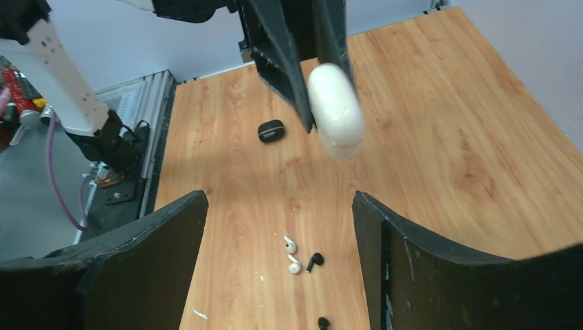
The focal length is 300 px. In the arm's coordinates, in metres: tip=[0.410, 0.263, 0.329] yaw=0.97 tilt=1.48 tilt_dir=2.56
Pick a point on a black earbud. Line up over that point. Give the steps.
Black earbud: pixel (315, 260)
Where the gripper would land: (332, 304)
Error right in the picture ≈ -0.019 m
Error up in the picture ≈ 0.058 m
Picture right, in the arm's axes = (cos(yaw), sin(yaw)) = (cos(0.97), sin(0.97)) = (0.565, 0.825)
Picture up, in the arm's axes = (-sin(yaw), cos(yaw)) = (-0.825, 0.565)
Move = error right × picture right + error up × picture up = -0.019 × (0.565, 0.825) + 0.058 × (-0.825, 0.565) = (-0.059, 0.017) m
Target = tip + move = (0.410, 0.263) + (-0.059, 0.017) = (0.351, 0.280) m
Length of the move = √((-0.059)² + 0.017²) = 0.061 m
Lined up to begin with (within 0.02 m)? 0.061 ≥ 0.02, so no
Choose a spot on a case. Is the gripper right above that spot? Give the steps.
Case: pixel (335, 110)
Where the gripper would land: (332, 304)
Error right in the picture ≈ 0.035 m
Error up in the picture ≈ 0.040 m
Picture right, in the arm's axes = (cos(yaw), sin(yaw)) = (cos(0.97), sin(0.97)) = (0.565, 0.825)
Picture up, in the arm's axes = (-sin(yaw), cos(yaw)) = (-0.825, 0.565)
Move = error right × picture right + error up × picture up = 0.035 × (0.565, 0.825) + 0.040 × (-0.825, 0.565) = (-0.013, 0.051) m
Target = tip + move = (0.410, 0.263) + (-0.013, 0.051) = (0.397, 0.314) m
Length of the move = √((-0.013)² + 0.051²) = 0.053 m
Lined up (within 0.02 m)? 0.053 ≥ 0.02, so no
